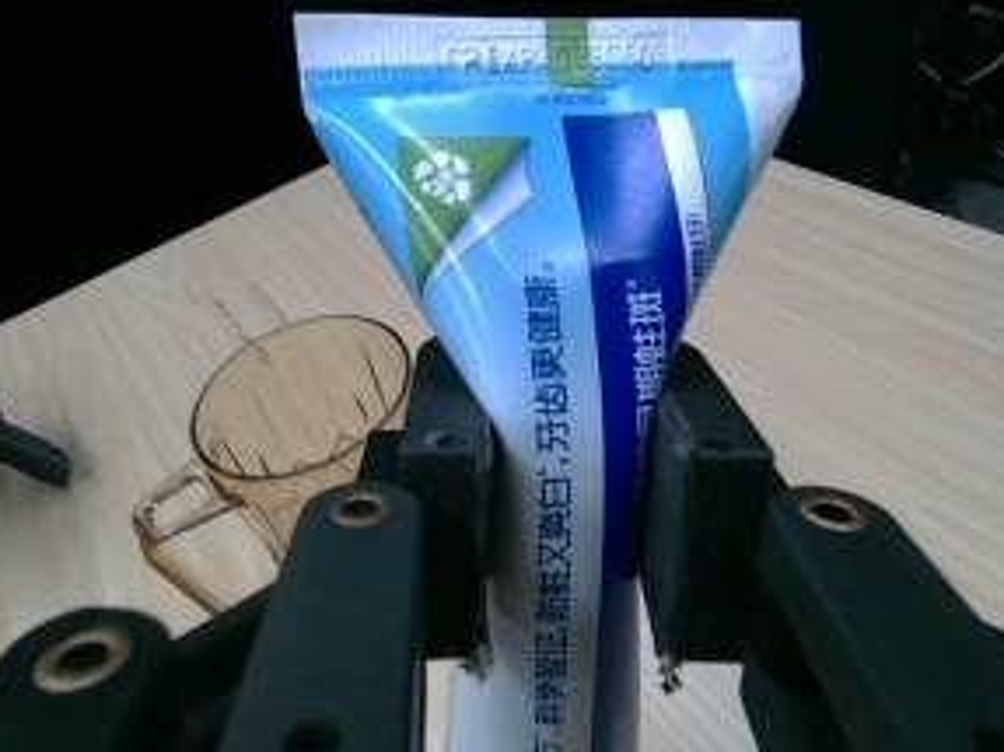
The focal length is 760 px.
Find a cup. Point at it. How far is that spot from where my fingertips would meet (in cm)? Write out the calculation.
Where the fingertips would meet: pixel (537, 390), depth ≈ 11.2 cm
Cup: pixel (306, 389), depth ≈ 29.3 cm
Ahead = object depth − fingertip depth = 29.3 − 11.2 = 18.1 cm
Right of the fingertips ≈ -7.5 cm
Down from the fingertips ≈ 1.3 cm
Total distance = √(ahead² + right² + down²) = √(18.1² + (-7.5)² + 1.3²) = 19.6 cm
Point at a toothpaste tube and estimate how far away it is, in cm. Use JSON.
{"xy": [547, 148], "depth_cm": 8.3}
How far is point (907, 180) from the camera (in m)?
1.397
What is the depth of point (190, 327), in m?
0.477
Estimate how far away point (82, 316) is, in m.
0.514
